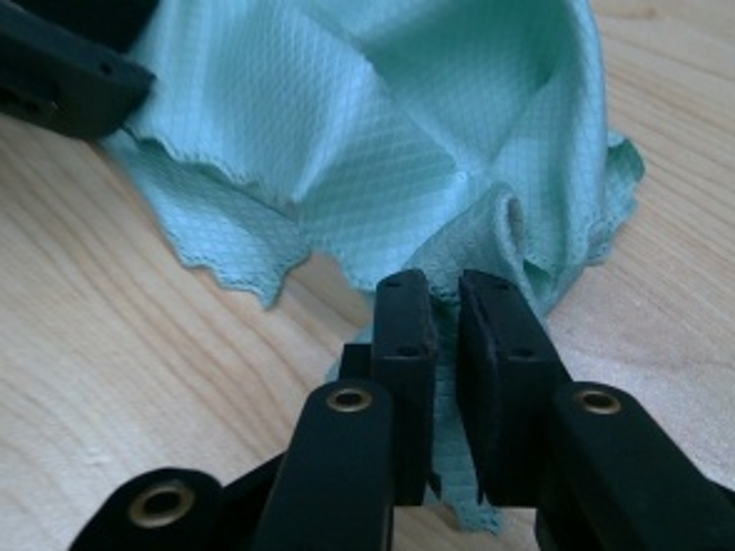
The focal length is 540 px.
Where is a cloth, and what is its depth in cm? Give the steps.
Pixel: (459, 183)
Edge pixels: (149, 102), (570, 283)
Apparent size = √((570 - 149)² + (283 - 102)²) = 458 px
Real size ≈ 10.4 cm
Depth = focal length · real size / apparent size = 540 · 10.4 / 458 = 12.3 cm
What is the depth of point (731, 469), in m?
0.113
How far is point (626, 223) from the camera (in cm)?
14.0
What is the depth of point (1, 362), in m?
0.126
